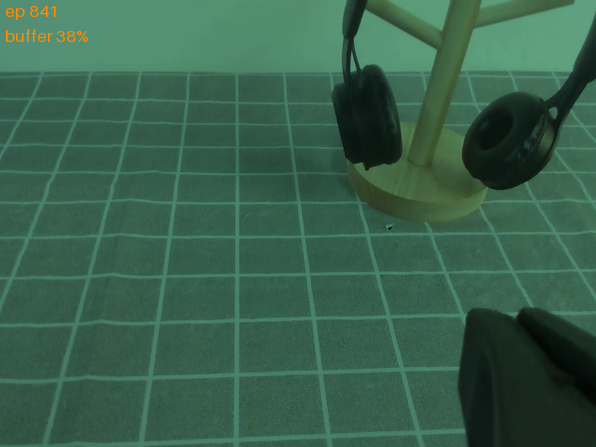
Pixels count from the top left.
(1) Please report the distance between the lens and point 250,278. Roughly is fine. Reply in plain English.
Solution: The distance between the lens and point 250,278 is 38 cm.
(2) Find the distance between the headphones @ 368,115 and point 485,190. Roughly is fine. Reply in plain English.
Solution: The distance of the headphones @ 368,115 from point 485,190 is about 13 cm.
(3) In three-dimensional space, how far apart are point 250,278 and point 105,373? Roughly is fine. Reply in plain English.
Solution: Measured in 3D, the distance from point 250,278 to point 105,373 is 11 cm.
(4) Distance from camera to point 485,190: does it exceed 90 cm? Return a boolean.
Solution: False
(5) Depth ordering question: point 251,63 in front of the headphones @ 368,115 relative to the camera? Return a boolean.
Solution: False
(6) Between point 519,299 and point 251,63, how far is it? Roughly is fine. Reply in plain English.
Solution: Point 251,63 and point 519,299 are 36 cm apart.
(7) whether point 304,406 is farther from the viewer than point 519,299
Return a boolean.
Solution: False
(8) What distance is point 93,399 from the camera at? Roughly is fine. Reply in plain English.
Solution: Along the camera's viewing axis, point 93,399 is 31 cm out.
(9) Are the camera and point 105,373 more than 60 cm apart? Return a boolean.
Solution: False
